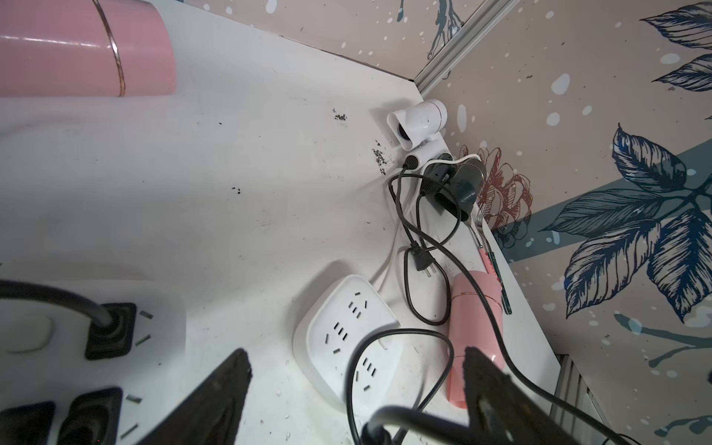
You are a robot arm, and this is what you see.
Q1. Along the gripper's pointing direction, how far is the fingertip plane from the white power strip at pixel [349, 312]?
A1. Around 0.114 m forward.

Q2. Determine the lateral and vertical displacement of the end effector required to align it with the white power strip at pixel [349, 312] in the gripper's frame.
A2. You'd move 0.004 m left and 0.097 m down.

